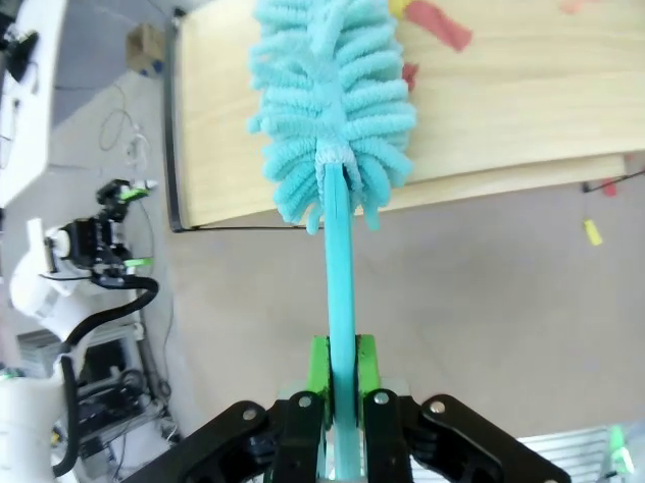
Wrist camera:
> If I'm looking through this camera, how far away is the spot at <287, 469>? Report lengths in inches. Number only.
2.9
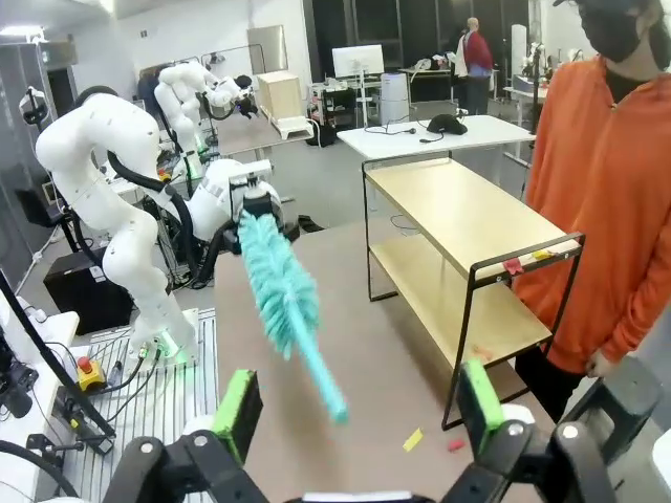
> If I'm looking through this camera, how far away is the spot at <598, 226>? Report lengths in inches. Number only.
19.2
